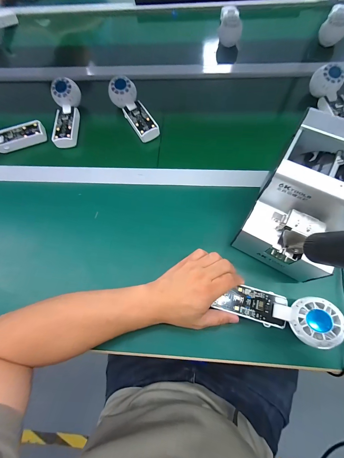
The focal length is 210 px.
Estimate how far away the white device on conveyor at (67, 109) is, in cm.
48.0
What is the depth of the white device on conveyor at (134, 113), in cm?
47.4
